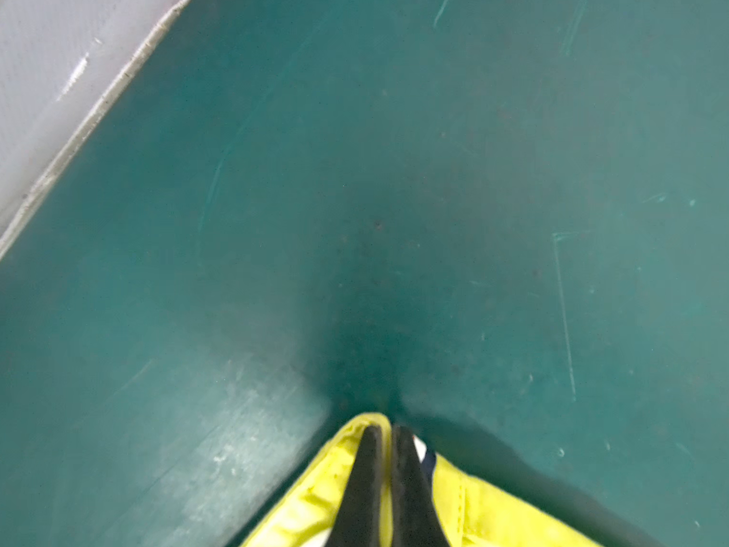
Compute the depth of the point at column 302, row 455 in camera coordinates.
The depth is 0.104 meters.
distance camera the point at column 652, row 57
Roughly 0.093 meters.
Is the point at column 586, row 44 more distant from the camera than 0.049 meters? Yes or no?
Yes.
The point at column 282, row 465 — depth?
I'd say 0.104 meters.
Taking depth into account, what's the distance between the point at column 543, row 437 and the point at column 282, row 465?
About 0.085 meters, straight-line.
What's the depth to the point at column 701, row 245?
Maybe 0.098 meters.
